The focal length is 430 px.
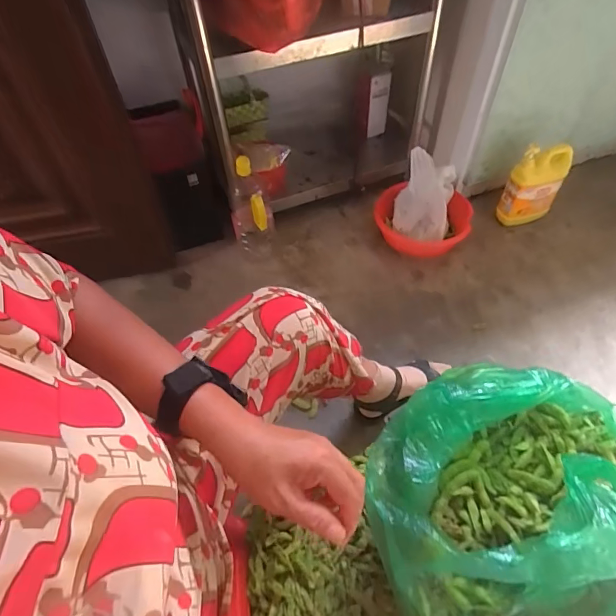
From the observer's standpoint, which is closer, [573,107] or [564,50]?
[564,50]

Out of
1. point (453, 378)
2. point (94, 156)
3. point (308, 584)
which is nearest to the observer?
point (453, 378)

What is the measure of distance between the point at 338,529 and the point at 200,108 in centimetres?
109.1

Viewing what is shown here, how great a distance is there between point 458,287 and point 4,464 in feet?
3.513

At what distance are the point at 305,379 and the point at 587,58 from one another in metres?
1.215

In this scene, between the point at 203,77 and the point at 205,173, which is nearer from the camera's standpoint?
the point at 203,77

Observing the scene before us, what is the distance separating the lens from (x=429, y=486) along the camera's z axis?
495 millimetres

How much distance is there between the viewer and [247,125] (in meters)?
1.234

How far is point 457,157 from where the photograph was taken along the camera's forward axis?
124.8 centimetres

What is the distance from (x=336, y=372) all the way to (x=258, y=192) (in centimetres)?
56.7

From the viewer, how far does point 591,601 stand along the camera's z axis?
1.496 ft

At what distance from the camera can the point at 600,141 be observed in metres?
1.398

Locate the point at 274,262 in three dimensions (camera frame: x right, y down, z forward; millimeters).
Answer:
(-89, -123, 1143)

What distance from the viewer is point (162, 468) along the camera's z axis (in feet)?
0.899

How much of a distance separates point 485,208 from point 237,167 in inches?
30.76

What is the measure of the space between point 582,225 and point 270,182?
0.983 metres

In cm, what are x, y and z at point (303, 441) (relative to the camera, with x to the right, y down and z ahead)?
(-0.4, 10.6, 33.9)

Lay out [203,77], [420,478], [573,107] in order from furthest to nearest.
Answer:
[573,107] → [203,77] → [420,478]

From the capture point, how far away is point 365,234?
1257 millimetres

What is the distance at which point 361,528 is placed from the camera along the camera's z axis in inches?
28.15

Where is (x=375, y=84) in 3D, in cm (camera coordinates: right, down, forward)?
(19.7, -64.9, 124.0)

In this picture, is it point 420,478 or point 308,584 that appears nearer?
point 420,478

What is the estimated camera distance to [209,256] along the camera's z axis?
3.807 feet
